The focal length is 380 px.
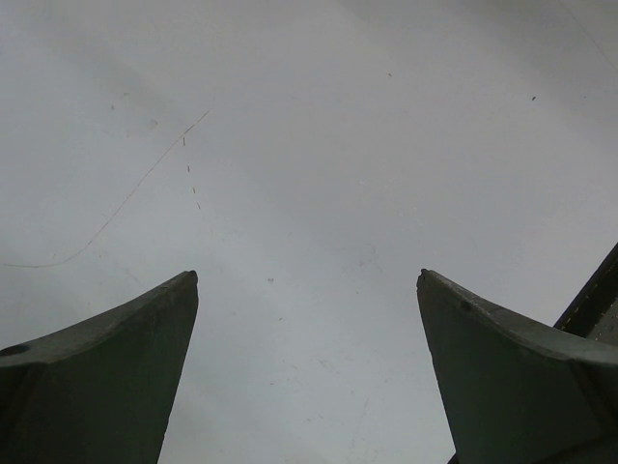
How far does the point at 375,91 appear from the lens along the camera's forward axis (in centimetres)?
28.7

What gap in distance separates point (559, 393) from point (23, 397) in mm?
89

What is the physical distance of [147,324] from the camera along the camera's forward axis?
0.340 ft

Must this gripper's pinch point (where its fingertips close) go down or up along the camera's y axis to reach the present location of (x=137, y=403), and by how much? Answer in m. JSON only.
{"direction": "down", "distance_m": 0.027}

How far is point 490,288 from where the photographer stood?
0.970 feet

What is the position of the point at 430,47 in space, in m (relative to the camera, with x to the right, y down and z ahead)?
(0.093, -0.148, 0.296)

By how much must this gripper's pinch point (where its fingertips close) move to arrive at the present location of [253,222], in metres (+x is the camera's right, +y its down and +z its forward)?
(-0.040, -0.026, 0.119)

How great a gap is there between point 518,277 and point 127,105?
320mm

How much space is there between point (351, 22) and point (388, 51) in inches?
1.42

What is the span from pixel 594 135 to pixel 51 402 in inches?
15.61

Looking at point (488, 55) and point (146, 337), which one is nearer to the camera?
point (146, 337)

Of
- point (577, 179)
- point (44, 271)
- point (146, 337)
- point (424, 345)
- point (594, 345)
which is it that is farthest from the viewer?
point (577, 179)

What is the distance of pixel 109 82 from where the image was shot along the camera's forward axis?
0.26m

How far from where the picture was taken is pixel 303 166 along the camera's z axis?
276 mm

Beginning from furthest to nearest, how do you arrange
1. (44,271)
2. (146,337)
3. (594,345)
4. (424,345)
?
(424,345) → (44,271) → (146,337) → (594,345)

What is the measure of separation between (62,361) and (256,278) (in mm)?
199

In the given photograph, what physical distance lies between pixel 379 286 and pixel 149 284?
0.537ft

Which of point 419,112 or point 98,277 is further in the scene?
point 419,112

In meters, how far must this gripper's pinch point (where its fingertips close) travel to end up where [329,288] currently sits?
0.13

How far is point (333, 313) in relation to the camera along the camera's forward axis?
27.5 cm

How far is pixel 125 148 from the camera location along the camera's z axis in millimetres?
257

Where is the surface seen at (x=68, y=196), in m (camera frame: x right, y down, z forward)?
(-0.163, -0.025, 0.250)

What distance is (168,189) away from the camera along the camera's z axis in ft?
0.85

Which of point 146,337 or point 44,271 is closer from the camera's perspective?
point 146,337

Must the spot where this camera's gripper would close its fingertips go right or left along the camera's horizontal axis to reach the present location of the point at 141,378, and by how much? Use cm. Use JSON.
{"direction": "left", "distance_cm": 4.4}

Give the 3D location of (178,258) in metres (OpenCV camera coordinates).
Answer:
(-0.092, 0.016, 0.259)

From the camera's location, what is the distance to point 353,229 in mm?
280
